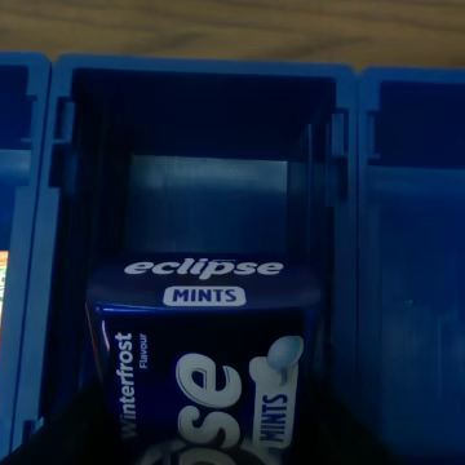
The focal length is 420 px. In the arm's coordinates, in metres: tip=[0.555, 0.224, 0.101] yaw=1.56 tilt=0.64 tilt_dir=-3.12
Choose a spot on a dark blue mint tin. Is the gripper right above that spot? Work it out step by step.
Dark blue mint tin: pixel (204, 355)
Spot straight below the gripper: (216, 366)
Offset right in the image: about -0.001 m
Offset up in the image: about 0.007 m
Image right, in the arm's axes = (cos(yaw), sin(yaw)) = (cos(1.56), sin(1.56)) = (0.011, 1.000)
Image up, in the arm's axes = (-sin(yaw), cos(yaw)) = (-1.000, 0.011)
Move = offset right * image right + offset up * image up = -0.001 * (0.011, 1.000) + 0.007 * (-1.000, 0.011) = (-0.007, -0.001) m
Goal = tip + move = (0.555, 0.224) + (-0.007, -0.001) = (0.548, 0.223) m
Length of the move = sqrt((-0.007)^2 + (-0.001)^2) = 0.007 m
Lined up (within 0.02 m)? 0.007 < 0.02, so yes
